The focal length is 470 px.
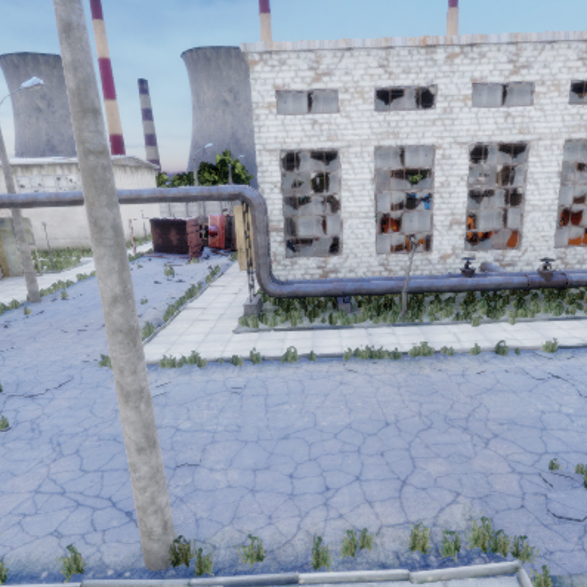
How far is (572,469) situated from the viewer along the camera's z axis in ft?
27.2

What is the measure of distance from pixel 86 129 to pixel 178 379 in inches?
375

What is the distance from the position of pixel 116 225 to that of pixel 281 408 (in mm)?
7075

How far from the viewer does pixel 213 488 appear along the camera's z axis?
8621mm

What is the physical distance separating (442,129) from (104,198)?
2009cm

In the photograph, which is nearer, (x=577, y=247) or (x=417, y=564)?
(x=417, y=564)

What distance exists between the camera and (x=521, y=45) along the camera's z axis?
70.2ft

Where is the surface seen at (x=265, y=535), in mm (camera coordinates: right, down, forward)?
(-430, 3855, 7283)

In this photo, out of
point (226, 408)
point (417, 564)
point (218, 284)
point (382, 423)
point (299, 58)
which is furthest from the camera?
point (218, 284)

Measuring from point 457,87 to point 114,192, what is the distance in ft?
67.2

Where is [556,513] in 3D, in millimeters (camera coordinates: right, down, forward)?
(4225, 3533, 7040)

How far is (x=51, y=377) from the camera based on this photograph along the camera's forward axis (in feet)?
48.4

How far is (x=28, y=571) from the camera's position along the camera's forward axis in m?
6.99

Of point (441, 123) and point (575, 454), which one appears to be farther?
point (441, 123)

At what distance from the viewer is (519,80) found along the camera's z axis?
853 inches

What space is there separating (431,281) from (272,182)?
9089mm

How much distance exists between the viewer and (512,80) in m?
21.7

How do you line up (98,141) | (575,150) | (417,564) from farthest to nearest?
(575,150) > (417,564) > (98,141)

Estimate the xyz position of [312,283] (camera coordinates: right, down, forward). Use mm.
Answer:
(912, -397, 20847)

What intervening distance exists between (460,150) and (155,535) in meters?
21.3

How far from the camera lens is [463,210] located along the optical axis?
75.7ft

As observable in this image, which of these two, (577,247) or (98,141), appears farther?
(577,247)

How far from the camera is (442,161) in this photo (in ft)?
74.3
